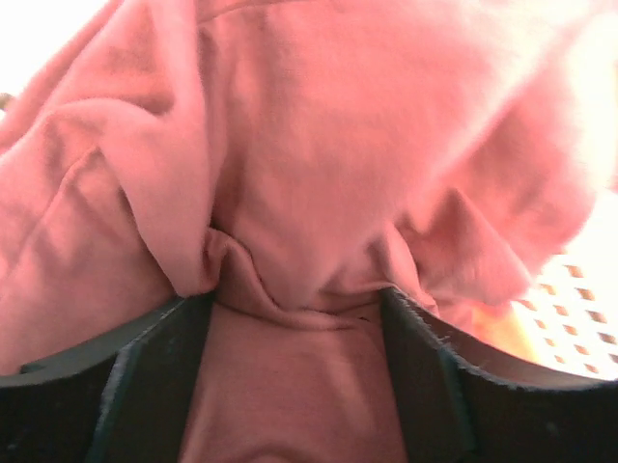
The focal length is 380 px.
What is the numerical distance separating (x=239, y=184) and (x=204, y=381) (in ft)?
0.21

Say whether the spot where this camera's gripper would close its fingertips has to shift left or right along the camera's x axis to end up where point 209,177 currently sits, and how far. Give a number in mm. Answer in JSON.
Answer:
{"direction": "left", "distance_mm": 23}

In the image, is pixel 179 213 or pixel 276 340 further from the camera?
pixel 276 340

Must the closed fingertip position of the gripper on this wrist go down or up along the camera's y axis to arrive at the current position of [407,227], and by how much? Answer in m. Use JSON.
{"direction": "up", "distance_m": 0.027}

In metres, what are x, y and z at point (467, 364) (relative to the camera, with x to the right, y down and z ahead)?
(0.031, 0.026, 0.076)

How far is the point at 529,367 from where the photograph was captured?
0.07m

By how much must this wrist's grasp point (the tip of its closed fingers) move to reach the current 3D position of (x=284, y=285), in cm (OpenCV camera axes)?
(-0.1, -0.8, -3.1)

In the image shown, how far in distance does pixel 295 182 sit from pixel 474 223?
2.40 inches

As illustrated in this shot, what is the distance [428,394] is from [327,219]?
5.3 cm

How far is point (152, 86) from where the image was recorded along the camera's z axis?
0.10m

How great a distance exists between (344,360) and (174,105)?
0.09 m

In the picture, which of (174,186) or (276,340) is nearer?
(174,186)

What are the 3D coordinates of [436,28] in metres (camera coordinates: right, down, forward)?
(0.034, -0.058, 0.104)

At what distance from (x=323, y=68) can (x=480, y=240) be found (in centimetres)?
7.4

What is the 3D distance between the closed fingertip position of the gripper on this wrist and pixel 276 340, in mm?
24

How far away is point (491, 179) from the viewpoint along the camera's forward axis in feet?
0.41

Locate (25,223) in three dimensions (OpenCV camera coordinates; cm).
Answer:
(-8.1, -0.3, 10.4)

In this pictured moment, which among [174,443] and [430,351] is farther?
[174,443]

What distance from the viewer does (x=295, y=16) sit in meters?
0.10

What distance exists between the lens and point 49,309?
10.5 centimetres

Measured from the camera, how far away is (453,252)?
128mm

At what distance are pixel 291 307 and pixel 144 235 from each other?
0.162 ft

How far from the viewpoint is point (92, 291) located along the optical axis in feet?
0.36

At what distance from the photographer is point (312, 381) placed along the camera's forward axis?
0.12m

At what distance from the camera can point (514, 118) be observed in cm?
11.7
